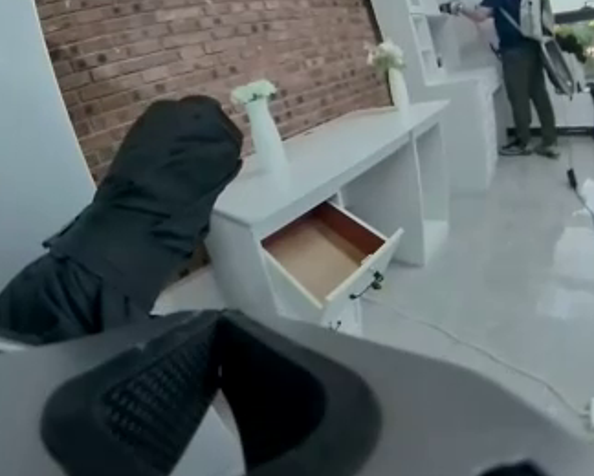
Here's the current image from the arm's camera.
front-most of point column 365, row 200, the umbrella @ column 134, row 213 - the umbrella @ column 134, row 213
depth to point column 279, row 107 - 1287 millimetres
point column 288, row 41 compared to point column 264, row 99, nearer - point column 264, row 99
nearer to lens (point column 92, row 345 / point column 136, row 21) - point column 92, row 345
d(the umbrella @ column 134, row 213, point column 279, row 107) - 1335 millimetres
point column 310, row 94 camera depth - 1412 millimetres
